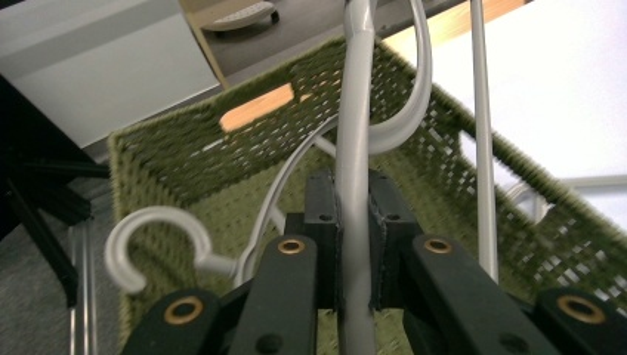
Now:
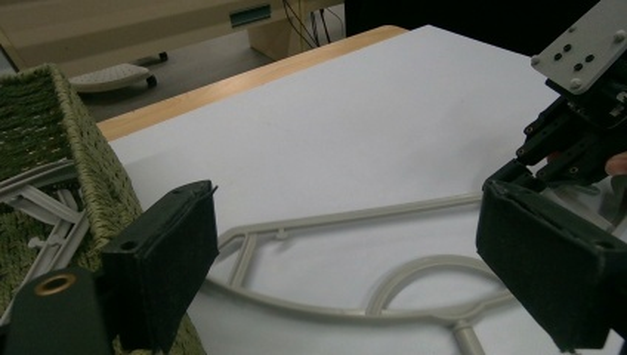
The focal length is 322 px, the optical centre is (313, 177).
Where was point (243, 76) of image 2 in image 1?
[442, 16]
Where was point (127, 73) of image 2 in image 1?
[255, 9]
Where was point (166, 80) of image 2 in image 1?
[287, 14]
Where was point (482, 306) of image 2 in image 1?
out of view
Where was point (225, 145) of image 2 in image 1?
[464, 95]
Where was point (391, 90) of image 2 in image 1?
out of view
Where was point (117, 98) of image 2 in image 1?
[246, 35]
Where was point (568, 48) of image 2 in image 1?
out of view
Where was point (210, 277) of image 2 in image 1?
hidden
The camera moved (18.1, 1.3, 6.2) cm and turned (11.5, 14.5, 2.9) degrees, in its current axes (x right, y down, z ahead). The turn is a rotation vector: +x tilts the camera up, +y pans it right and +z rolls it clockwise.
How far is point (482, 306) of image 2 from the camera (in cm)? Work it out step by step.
In image 1: out of view, so can't triangulate
Estimated depth ~ 23.0 cm
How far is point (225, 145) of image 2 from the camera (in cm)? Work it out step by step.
In image 1: (464, 95)
Lens distortion: small
Corrected for the turn = (464, 95) rotated by (-11.5, -14.5, -2.9) degrees = (368, 160)
Shift in x = 368 - 225 = 143 px
Pixels from centre = 368 - 313 = 55 px
Depth = (focal length * move right - pixels from centre * move ahead) / shift = (322 * 18.1 - 55 * 6.2) / 143 = (5828.2 - 341) / 143 = 5487.2 / 143 = 38.4 cm
